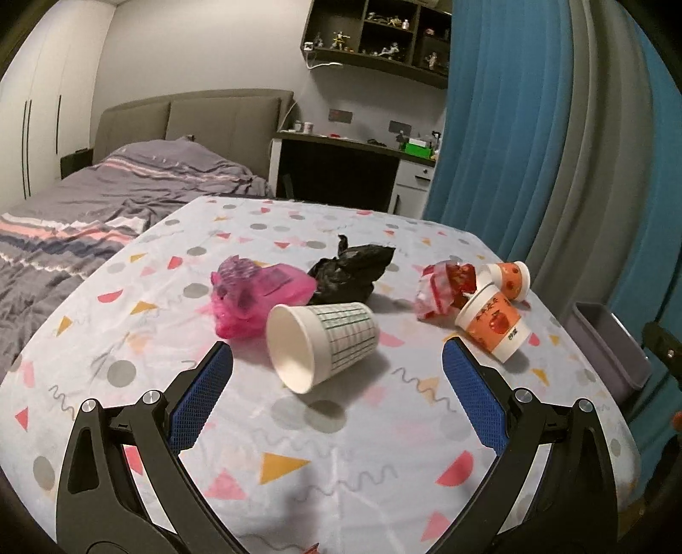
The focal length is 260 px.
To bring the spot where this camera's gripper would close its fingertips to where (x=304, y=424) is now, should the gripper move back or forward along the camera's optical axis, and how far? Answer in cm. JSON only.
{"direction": "forward", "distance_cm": 3.7}

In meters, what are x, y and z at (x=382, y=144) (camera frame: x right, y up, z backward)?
(0.336, 0.962, -1.783)

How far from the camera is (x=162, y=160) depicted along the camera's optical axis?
1206mm

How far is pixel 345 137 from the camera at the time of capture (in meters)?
1.772

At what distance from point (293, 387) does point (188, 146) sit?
169.7 centimetres

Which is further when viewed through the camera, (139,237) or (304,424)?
(139,237)

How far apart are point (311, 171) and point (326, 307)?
5.231 feet

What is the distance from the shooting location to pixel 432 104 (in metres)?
1.629

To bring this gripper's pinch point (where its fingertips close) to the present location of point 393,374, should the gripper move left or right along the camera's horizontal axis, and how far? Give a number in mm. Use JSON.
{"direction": "right", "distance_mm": 52}

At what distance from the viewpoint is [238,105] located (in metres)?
1.392

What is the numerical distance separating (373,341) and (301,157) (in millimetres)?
1630

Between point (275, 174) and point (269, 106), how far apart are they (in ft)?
1.844

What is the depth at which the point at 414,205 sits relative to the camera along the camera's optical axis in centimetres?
146.9

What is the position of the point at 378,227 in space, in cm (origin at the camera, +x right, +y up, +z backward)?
(9.2, 10.0, -57.6)

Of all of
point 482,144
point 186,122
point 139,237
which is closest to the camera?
point 139,237

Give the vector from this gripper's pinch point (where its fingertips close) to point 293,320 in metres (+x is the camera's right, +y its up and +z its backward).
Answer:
(-0.031, 0.001, -0.046)

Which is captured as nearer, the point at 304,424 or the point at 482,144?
the point at 304,424

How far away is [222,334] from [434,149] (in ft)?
5.771

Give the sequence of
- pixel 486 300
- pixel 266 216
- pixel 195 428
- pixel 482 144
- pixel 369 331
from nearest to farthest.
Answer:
1. pixel 195 428
2. pixel 369 331
3. pixel 486 300
4. pixel 266 216
5. pixel 482 144

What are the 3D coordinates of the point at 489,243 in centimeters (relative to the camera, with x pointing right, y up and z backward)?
(54.6, 10.1, -82.0)

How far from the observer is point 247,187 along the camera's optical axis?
1255 mm

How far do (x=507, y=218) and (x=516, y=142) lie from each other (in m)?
0.281

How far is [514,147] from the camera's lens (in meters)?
0.664

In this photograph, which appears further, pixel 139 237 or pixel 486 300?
pixel 139 237

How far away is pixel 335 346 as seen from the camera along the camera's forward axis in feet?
0.591

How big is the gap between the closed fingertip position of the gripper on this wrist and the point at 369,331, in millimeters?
84

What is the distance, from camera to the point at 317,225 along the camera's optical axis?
52.2 centimetres
